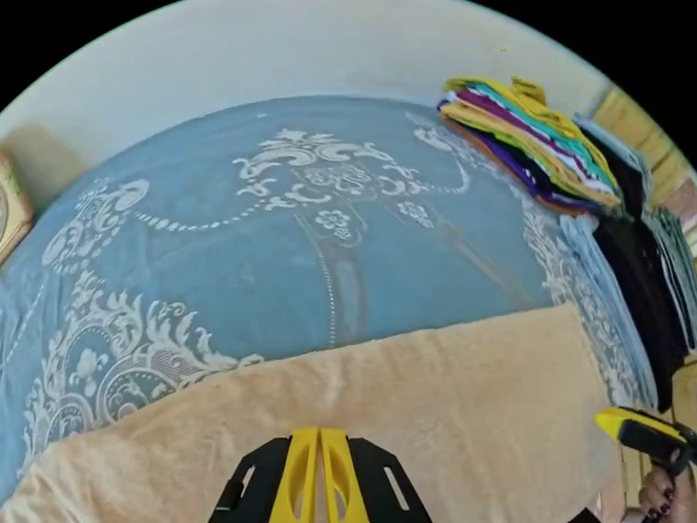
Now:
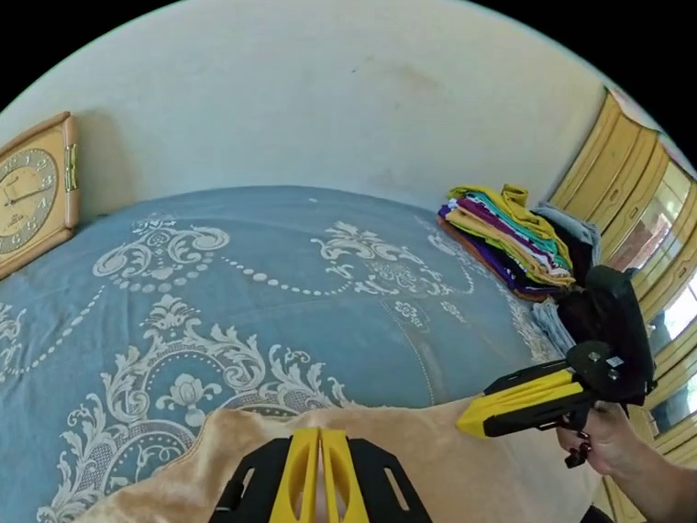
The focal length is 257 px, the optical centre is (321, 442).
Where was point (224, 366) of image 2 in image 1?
[112, 335]
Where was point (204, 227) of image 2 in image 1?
[131, 182]
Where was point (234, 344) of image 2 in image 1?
[122, 310]
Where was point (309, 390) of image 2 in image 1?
[175, 346]
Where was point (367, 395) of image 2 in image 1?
[236, 344]
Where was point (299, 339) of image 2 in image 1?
[179, 287]
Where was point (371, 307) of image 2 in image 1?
[281, 226]
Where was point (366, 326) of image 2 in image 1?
[262, 252]
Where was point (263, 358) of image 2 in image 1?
[142, 319]
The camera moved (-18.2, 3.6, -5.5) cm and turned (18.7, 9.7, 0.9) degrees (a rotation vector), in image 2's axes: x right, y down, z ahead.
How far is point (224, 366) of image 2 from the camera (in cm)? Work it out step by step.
Same point in image 1: (112, 335)
Lens distortion: too large to triangulate
Depth ≈ 27.0 cm
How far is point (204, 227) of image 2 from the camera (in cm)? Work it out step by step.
Same point in image 1: (131, 182)
Lens distortion: too large to triangulate
Depth ≈ 38.0 cm
